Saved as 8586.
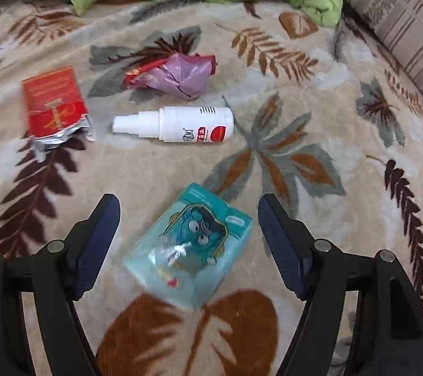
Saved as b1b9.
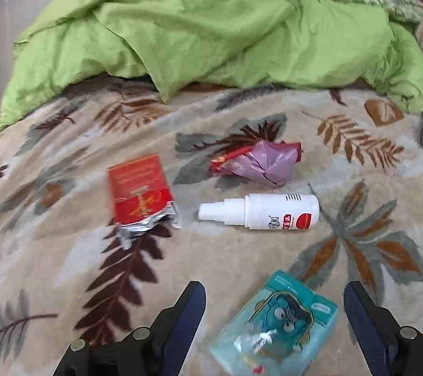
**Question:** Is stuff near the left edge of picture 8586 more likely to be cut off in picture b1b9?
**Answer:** No

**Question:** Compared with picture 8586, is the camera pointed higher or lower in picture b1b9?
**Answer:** Higher

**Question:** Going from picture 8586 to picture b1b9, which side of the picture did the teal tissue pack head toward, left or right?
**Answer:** Right

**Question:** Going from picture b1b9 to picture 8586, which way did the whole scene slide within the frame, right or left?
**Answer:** Left

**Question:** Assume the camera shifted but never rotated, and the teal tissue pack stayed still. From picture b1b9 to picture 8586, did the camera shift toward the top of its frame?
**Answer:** No

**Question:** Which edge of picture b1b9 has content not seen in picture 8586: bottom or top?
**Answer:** Top

